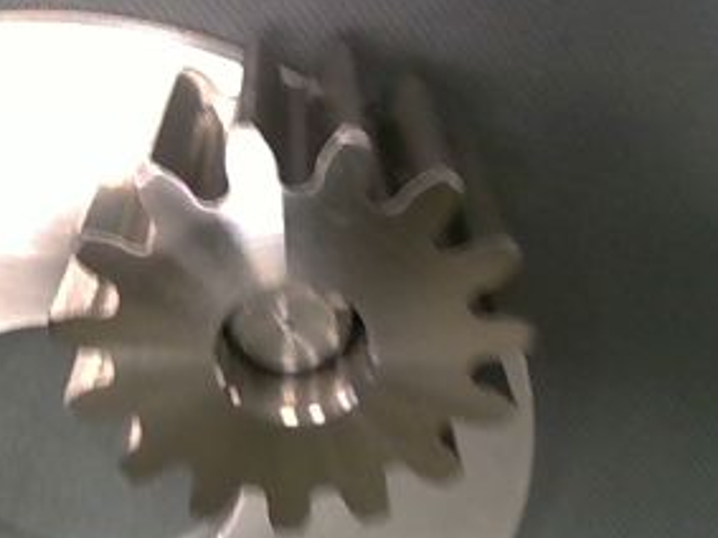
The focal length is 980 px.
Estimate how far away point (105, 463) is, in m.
0.153
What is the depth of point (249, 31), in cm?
12.8
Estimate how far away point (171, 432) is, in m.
0.105
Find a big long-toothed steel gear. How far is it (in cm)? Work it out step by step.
Pixel: (270, 303)
Edge pixels: (57, 321), (517, 257)
Size in pixels = sqrt((517 - 57)**2 + (321 - 257)**2) = 464 px
Real size ~ 4.7 cm
Distance = focal length * real size / size in pixels = 980 * 4.7 / 464 = 9.9 cm
